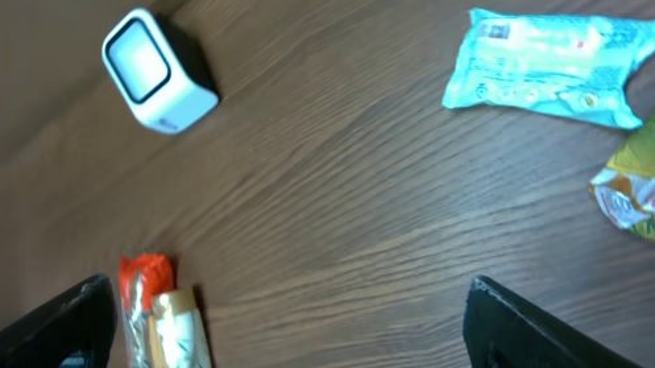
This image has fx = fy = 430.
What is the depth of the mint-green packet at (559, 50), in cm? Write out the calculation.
Real span ≈ 6.9 cm
Opposite edges: (552, 114), (564, 16)
Apparent span = √((564 − 552)² + (114 − 16)²) = 99 px
Depth = focal length × real span ÷ apparent span = 430 × 6.9 ÷ 99 = 30.0 cm
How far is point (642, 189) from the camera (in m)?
0.254
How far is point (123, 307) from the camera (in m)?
0.518
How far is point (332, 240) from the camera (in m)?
0.408
